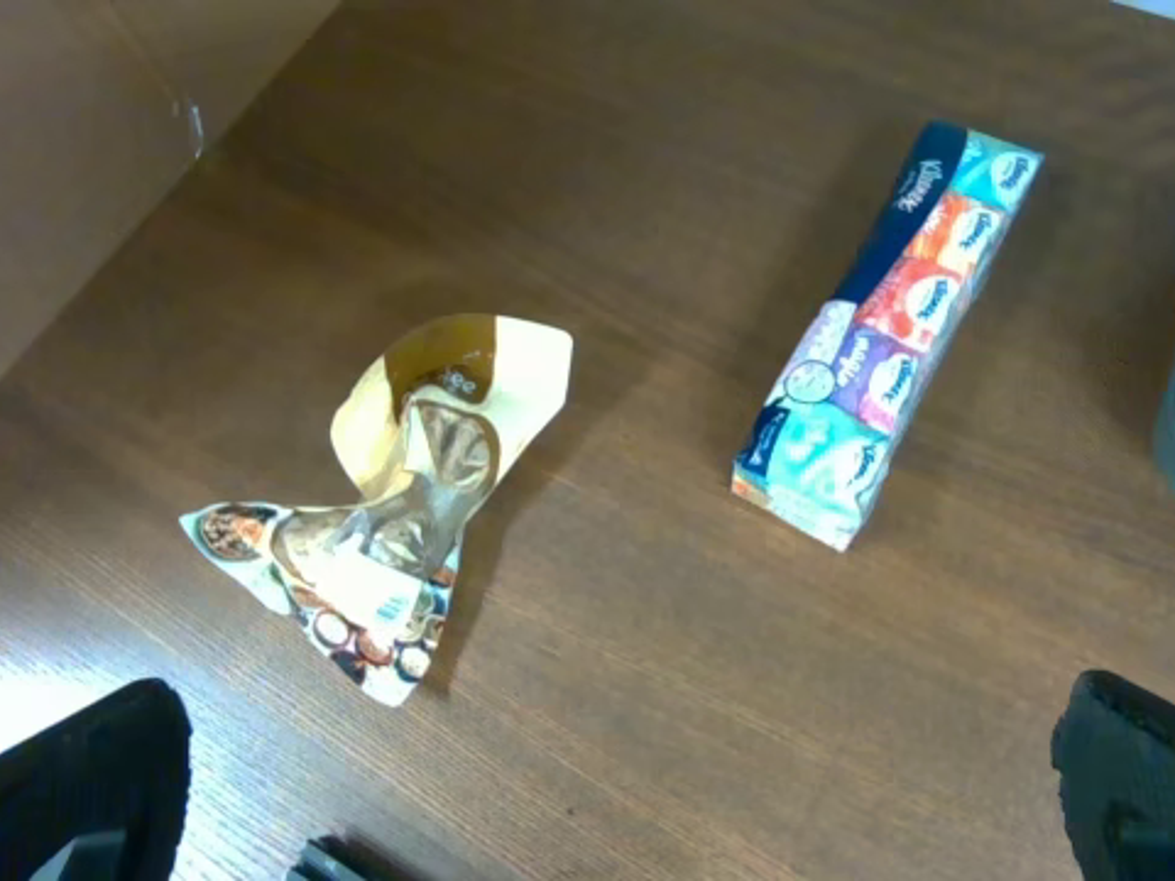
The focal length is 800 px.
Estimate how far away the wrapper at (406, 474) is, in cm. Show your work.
Physical span ≈ 20.1 cm
Edge pixels: (286, 616), (536, 324)
Span in the image = √((536 − 286)² + (616 − 324)²) = 384 px
Depth = focal length × physical span / span in the image = 800 × 20.1 / 384 = 41.9 cm
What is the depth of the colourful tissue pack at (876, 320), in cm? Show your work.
Physical span ≈ 6.6 cm
Edge pixels: (833, 298), (942, 354)
Span in the image = √((942 − 833)² + (354 − 298)²) = 123 px
Depth = focal length × physical span / span in the image = 800 × 6.6 / 123 = 42.9 cm
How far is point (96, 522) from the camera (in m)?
0.470
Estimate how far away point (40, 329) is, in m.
0.520
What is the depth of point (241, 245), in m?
0.541
